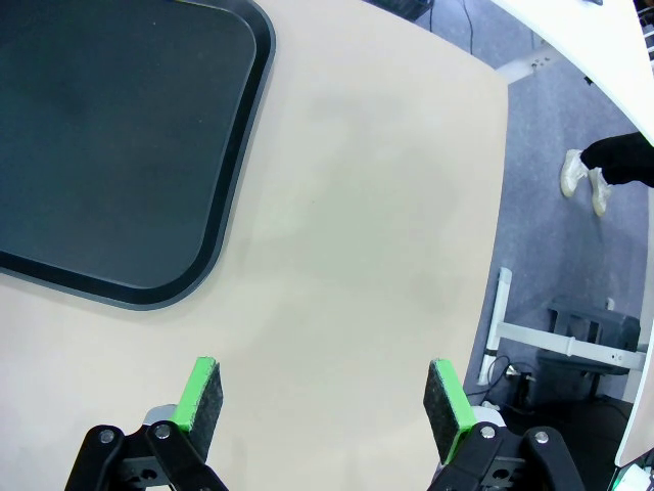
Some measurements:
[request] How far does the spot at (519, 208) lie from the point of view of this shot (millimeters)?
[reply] about 1383 mm
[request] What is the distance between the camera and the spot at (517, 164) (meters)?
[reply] about 1.381 m
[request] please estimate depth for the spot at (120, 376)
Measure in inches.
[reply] about 9.5 in
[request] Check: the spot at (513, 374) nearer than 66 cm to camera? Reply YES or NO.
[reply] NO
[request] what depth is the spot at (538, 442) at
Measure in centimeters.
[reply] about 8.3 cm
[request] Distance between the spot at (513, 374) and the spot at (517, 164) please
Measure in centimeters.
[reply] about 90.2 cm
